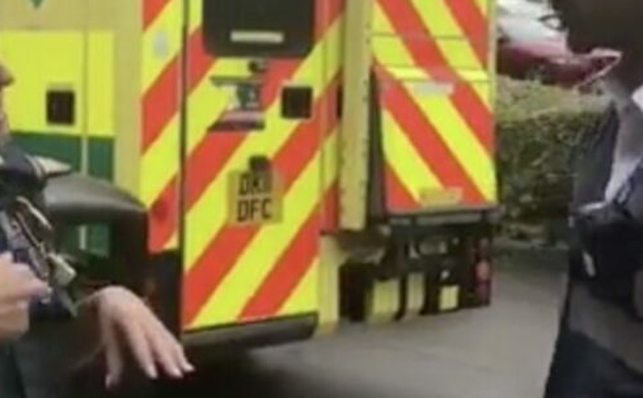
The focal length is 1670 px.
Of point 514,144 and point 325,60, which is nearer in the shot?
point 325,60

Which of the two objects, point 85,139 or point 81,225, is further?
point 85,139

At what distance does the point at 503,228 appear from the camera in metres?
12.3

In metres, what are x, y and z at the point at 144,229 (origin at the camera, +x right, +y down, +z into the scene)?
(-0.49, 0.09, 4.64)

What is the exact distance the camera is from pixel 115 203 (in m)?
4.58

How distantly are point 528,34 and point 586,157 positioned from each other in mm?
17027

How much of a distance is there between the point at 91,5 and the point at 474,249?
7.28 feet

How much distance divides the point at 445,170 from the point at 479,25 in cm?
74

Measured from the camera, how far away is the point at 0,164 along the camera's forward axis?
8.27ft

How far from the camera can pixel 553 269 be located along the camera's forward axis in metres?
11.6

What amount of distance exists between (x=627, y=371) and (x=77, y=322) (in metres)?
0.92

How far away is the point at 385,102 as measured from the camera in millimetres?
7195

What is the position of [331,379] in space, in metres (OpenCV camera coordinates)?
(0.05, 0.91, 8.48)

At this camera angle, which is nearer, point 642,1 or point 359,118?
point 642,1

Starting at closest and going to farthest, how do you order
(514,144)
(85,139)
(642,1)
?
(642,1) < (85,139) < (514,144)

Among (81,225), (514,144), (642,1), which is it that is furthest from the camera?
(514,144)

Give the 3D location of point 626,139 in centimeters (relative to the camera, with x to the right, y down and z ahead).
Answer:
(38, -7, 206)

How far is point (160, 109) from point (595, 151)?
14.6 feet

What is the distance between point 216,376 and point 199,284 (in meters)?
1.83

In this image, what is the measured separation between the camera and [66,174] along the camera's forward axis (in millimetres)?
4460

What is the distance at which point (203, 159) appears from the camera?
6.71m

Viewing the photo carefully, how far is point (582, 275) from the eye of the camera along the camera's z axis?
6.63 ft

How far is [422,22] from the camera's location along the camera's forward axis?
24.3 ft
